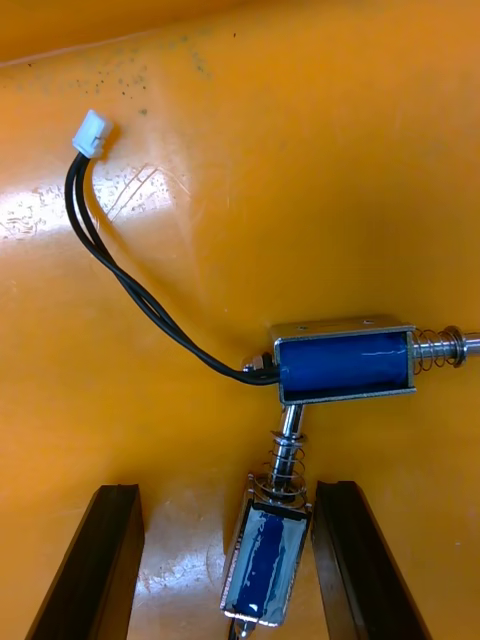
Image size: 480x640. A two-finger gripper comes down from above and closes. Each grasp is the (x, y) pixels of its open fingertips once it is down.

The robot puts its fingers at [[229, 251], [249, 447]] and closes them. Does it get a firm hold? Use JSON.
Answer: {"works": true}

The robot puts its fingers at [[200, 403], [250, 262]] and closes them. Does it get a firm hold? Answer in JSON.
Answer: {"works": true}

